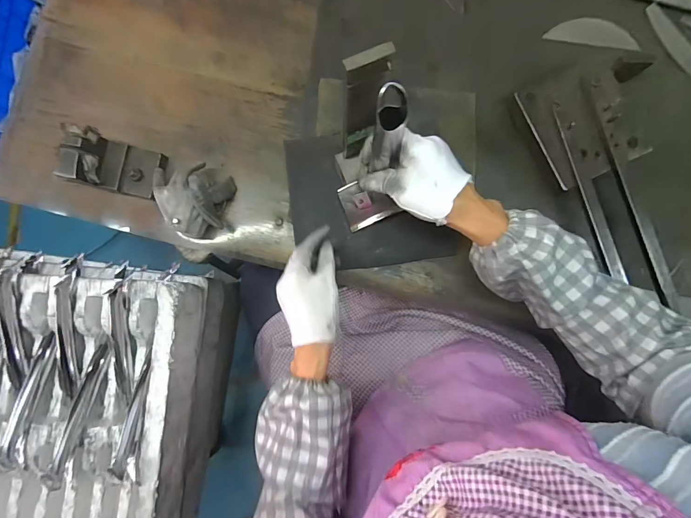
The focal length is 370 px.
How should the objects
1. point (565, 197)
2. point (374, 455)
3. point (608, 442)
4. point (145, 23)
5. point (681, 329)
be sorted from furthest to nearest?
1. point (145, 23)
2. point (565, 197)
3. point (374, 455)
4. point (681, 329)
5. point (608, 442)

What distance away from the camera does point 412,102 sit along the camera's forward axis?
19.67 inches

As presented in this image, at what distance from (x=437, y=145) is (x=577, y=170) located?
0.23m

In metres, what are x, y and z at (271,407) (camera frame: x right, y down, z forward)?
(-0.076, 0.153, 0.374)

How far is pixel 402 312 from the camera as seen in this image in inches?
23.55

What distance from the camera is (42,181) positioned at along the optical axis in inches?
19.84

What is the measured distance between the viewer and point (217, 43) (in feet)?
1.69

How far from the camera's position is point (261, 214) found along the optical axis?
1.619ft

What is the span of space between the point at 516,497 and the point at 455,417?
169 mm

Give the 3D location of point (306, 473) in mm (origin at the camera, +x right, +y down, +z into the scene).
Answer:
(-38, 205, 348)

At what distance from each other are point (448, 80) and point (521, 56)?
0.09 meters

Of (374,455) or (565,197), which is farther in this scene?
(565,197)

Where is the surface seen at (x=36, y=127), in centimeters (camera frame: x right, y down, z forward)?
(-42.5, -18.1, 49.7)

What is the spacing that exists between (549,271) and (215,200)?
14.74 inches

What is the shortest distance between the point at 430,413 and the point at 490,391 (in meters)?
0.08

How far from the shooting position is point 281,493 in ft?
1.13

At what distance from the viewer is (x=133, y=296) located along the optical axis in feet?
1.46

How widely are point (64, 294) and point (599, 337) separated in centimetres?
58.2

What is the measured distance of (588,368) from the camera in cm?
37.8

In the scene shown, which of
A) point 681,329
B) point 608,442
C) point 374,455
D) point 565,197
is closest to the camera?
point 608,442

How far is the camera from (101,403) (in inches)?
18.02

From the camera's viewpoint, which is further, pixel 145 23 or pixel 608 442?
pixel 145 23

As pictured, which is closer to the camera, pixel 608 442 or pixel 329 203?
pixel 608 442
